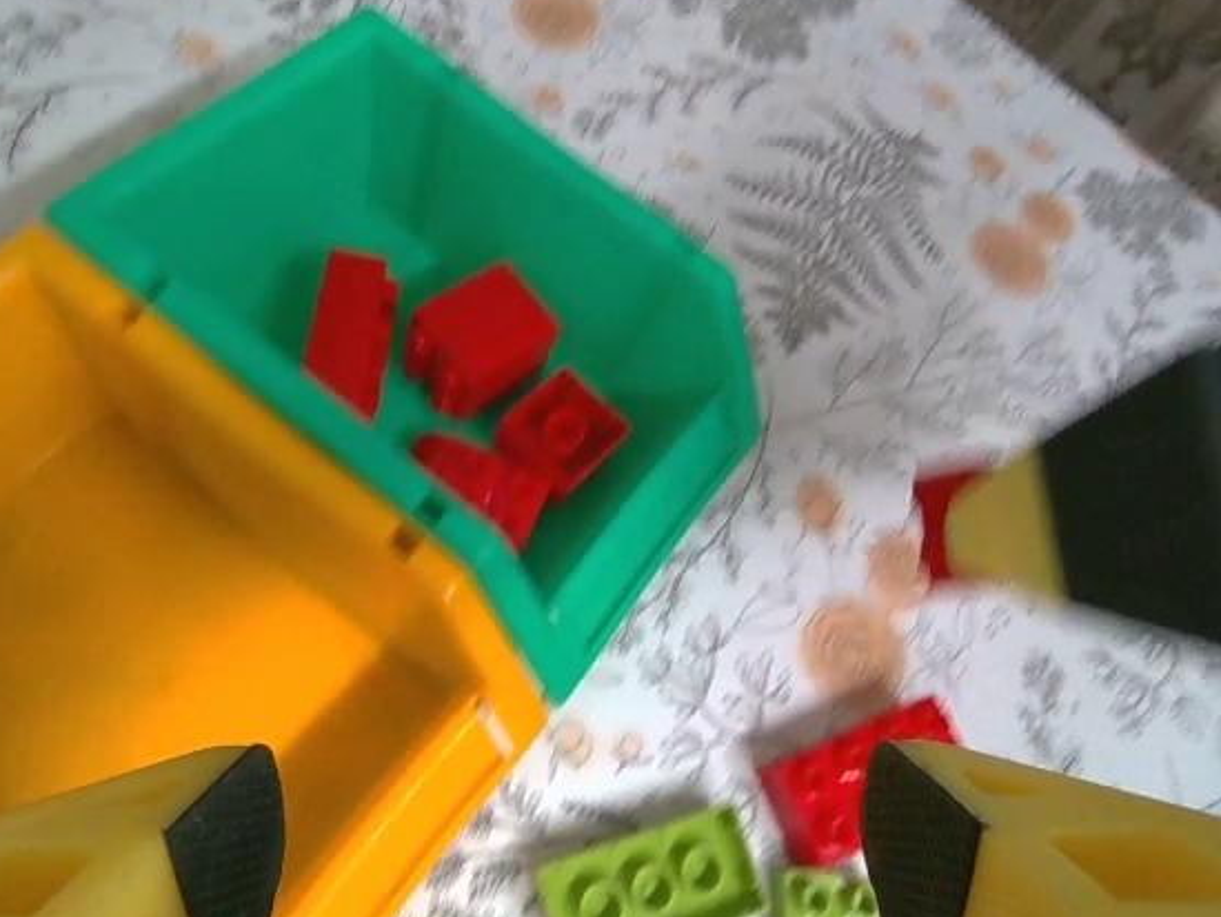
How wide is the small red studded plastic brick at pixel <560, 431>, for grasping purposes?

about 32 mm

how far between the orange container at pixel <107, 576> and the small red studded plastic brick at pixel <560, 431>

about 145 mm

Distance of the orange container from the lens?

about 255 mm

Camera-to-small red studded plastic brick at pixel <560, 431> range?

about 285 mm

